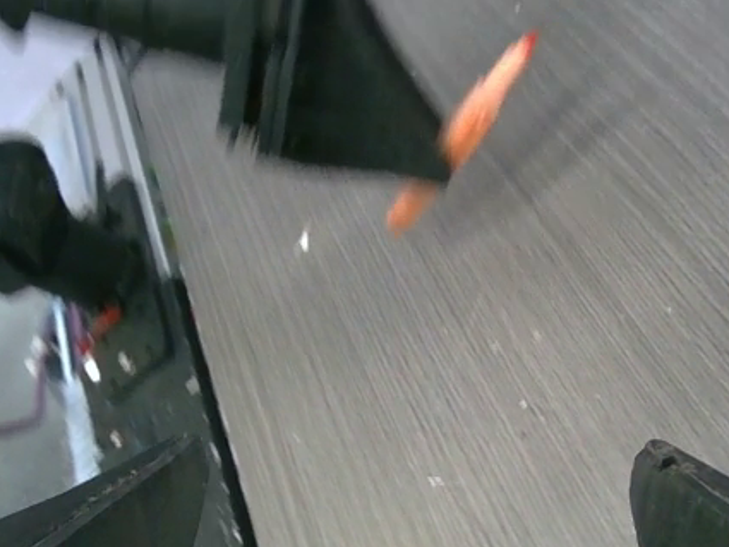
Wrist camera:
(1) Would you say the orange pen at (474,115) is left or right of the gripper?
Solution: right
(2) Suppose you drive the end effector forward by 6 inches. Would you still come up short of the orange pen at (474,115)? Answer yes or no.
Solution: Yes
